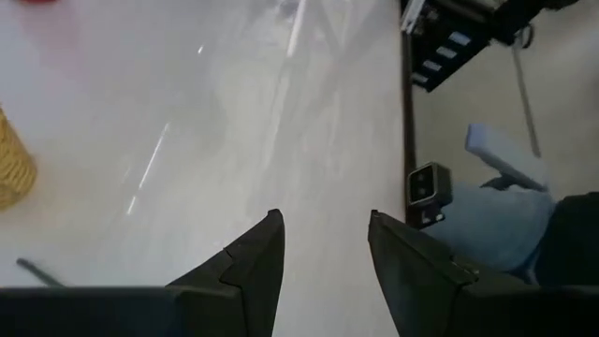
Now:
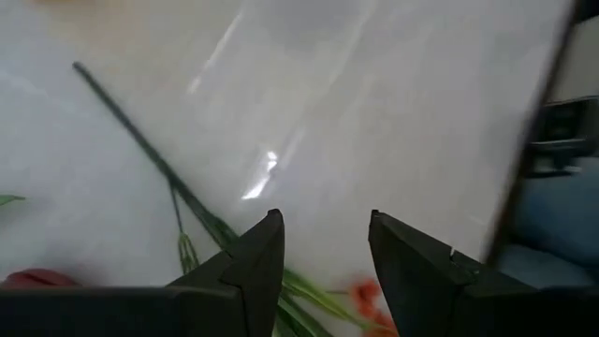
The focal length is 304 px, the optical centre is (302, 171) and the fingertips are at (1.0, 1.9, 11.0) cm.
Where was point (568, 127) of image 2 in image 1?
[425, 188]
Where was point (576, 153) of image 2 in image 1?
[440, 204]
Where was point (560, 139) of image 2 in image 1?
[424, 198]
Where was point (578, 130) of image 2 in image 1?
[434, 188]
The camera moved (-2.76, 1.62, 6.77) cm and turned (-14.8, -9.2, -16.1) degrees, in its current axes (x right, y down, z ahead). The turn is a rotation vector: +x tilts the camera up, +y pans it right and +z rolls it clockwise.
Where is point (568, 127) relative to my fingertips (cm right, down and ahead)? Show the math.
In image 1: (425, 188)
Lens distortion: small
With the camera's turn undone = (425, 188) rotated by (14.8, 9.2, 16.1) degrees = (487, 152)
Disparity in x = 487 - 568 = -81 px
Pixels from centre = 487 - 302 = 185 px
Depth = (focal length * move right - pixels from centre * move ahead) / disparity = (304 * (-2.76) - 185 * 6.77) / (-81) = (-839.04 - 1252.45) / (-81) = -2091.49 / (-81) = 25.8 cm
Right of the camera: about 22.9 cm
Down from the camera: about -3.8 cm
From the fingertips = (right, down, depth) - fingertips = (22.9, -3.8, 25.8) - (1.0, 1.9, 11.0) = (21.9, -5.7, 14.8) cm
Between the fingers? no
